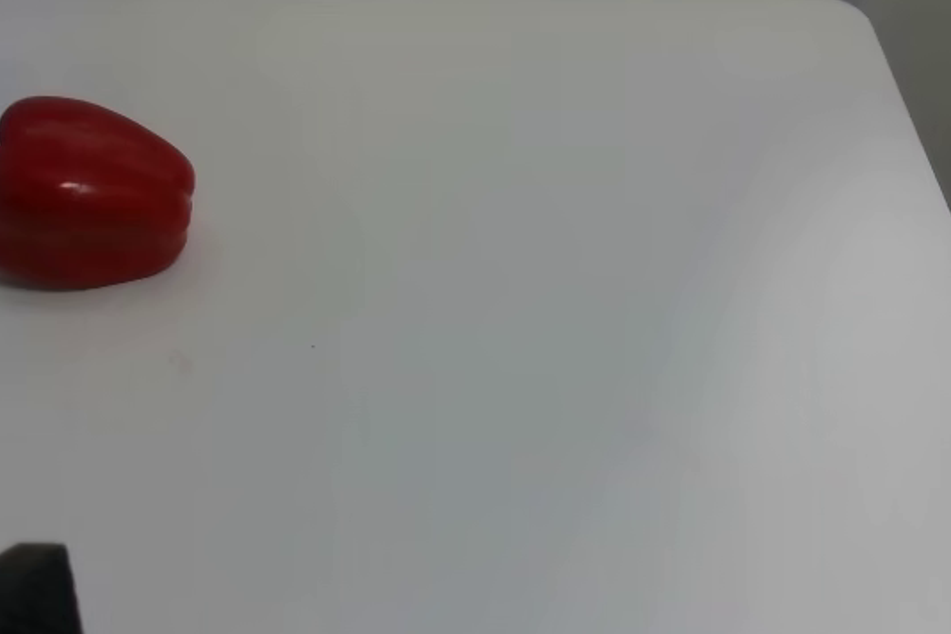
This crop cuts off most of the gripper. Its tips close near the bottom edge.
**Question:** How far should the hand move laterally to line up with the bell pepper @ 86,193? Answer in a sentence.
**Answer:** The sideways correction needed to align the end effector with the bell pepper @ 86,193 is 7.1in to the left.

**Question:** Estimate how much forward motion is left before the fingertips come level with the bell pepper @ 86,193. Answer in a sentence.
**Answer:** The approach-axis offset between the TCP and the bell pepper @ 86,193 is 13.7in.

